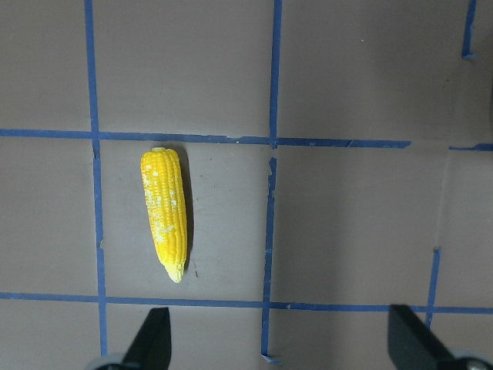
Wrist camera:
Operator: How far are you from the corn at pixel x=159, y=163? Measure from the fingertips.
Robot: 31.5cm.
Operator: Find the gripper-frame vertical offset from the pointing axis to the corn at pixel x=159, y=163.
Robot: Up 5.3cm.
